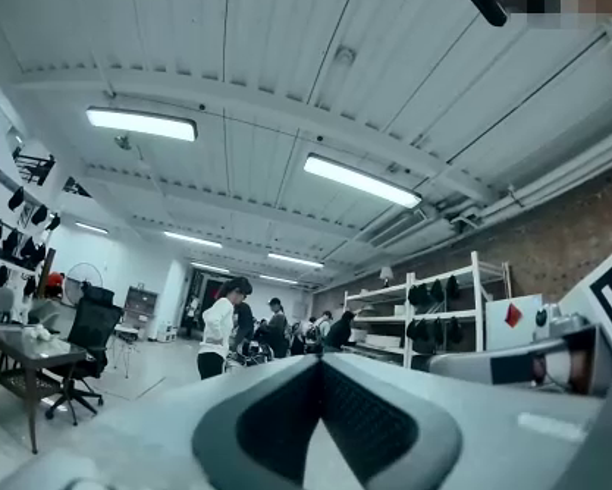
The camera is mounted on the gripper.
Q: From this vantage point, how far off is the point at (320, 93) in feet?
A: Around 4.9 ft
Q: Which is at less depth: the point at (465, 179) or the point at (395, 263)?
A: The point at (465, 179)
Q: Would you say the point at (373, 266) is behind the point at (259, 116), depth-wise, from the camera's view? True or false?
A: True
Q: Estimate how far the point at (373, 266) lies from the point at (212, 147) in the physical scene. Measure in feet.
A: Around 11.0 ft
Q: How far from the camera would you say the point at (408, 235) is in feet?
A: Around 9.6 ft
Q: What depth would a depth sensor at the camera report for the point at (212, 147) in feet?
A: Around 7.3 ft
